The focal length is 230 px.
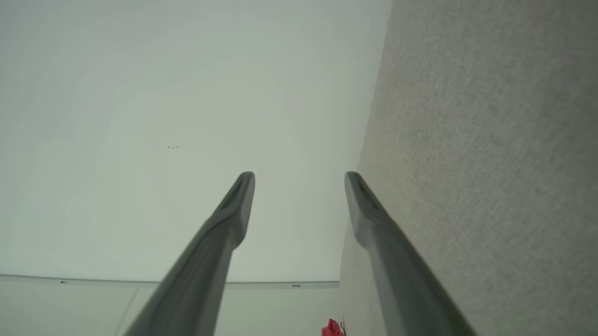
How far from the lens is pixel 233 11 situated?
478mm

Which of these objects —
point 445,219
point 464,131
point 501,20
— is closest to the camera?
point 501,20

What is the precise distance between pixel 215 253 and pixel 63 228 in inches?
52.03

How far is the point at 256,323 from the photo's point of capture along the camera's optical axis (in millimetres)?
1008

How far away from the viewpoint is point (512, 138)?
0.13m

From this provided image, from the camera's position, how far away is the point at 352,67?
540mm

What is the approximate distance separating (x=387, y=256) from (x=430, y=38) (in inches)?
8.88

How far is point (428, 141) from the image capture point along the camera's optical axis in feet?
0.69

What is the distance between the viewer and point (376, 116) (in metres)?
0.36

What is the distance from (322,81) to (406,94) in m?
0.34

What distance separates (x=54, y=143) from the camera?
0.68 meters

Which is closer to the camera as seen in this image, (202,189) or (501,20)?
(501,20)

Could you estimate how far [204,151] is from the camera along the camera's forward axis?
0.69 meters

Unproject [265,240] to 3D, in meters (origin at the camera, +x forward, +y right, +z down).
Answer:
(0.949, -0.133, 0.313)

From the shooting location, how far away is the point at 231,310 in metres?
1.05

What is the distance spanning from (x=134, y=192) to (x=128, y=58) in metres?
0.47

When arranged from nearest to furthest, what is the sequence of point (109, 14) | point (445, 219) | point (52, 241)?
point (445, 219)
point (109, 14)
point (52, 241)

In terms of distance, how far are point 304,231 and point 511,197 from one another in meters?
0.82

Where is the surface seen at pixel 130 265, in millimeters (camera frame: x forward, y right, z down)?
(1089, -822, 496)

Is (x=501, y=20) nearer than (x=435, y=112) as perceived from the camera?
Yes

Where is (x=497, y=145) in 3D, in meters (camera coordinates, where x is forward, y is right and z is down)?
(0.140, 0.127, -0.012)

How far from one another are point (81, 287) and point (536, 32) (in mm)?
1565
